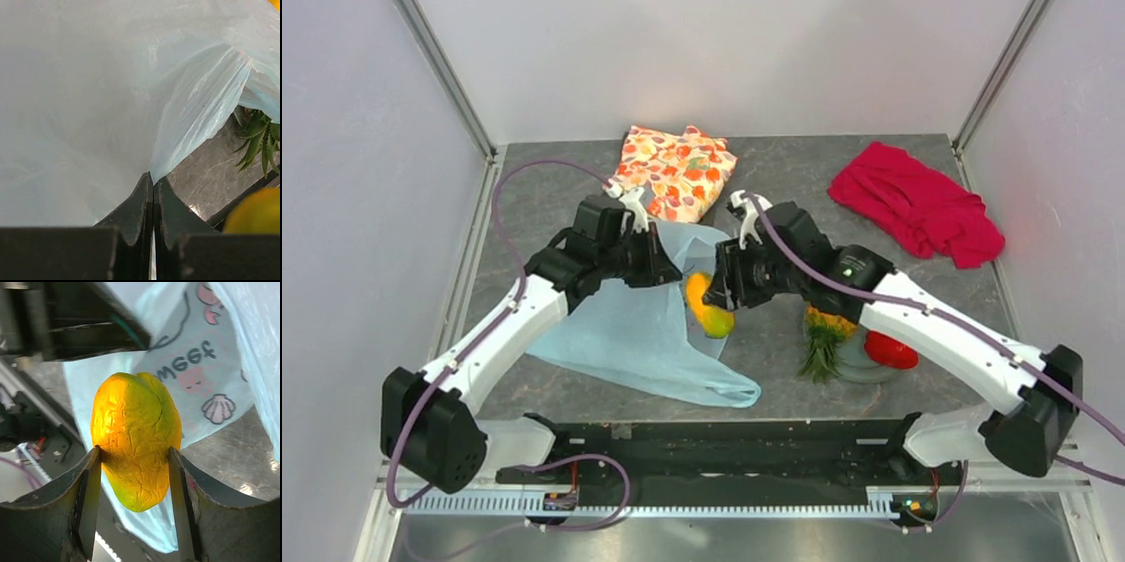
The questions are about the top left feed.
Input: What distance is point <178, 200> from the camera at? [millimetres] Roughly is fine.
Output: 105 millimetres
Input: Determine whether point <10, 107> is located at a distance greater than 360 millimetres from the camera.
Output: nope
Input: How far does point <7, 206> lie from the point of view of this shot? [millimetres] Roughly is fine.
Output: 265 millimetres
